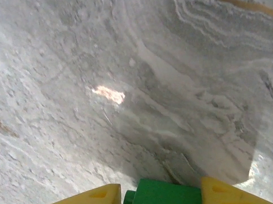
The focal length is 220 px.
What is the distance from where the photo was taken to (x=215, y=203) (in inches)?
2.66

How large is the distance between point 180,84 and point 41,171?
88 millimetres

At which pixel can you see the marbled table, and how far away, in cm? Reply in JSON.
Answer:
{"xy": [143, 58], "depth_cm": 8.1}

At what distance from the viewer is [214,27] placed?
70 mm

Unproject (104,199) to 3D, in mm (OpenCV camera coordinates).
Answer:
(-11, 33, 74)

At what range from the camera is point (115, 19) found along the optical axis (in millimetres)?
78

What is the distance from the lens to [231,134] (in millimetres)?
82

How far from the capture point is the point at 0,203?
14.2 centimetres

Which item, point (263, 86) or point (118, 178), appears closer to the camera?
point (263, 86)

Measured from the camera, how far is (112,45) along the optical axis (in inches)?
3.24

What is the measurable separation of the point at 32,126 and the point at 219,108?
86 millimetres

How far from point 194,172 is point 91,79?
59 mm

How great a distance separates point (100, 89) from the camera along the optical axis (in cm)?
9.1

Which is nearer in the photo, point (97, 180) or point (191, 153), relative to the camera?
point (191, 153)

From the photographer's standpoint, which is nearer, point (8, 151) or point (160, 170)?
point (160, 170)

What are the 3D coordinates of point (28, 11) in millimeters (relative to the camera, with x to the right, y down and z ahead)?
(-40, -34, 87)

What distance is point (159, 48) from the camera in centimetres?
7.8
